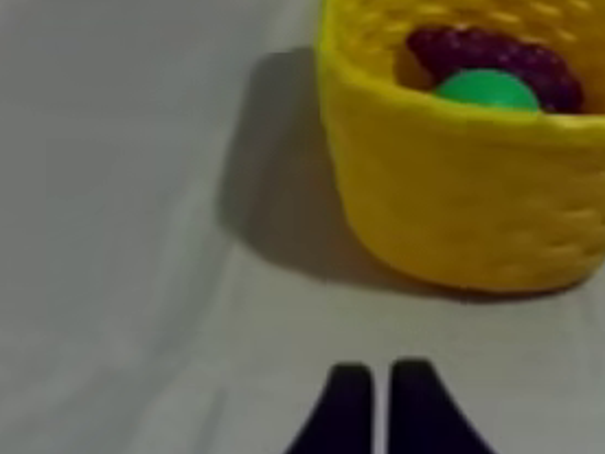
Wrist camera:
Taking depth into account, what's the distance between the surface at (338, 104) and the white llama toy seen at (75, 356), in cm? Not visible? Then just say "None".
None
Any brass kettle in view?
No
